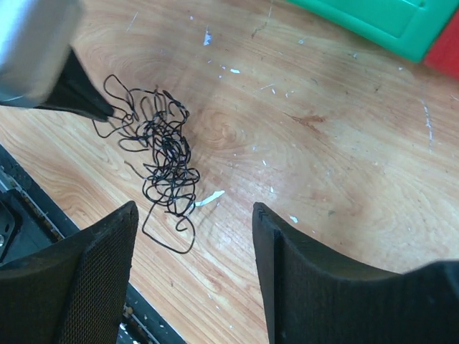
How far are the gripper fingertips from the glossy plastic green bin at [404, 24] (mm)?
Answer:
147 millimetres.
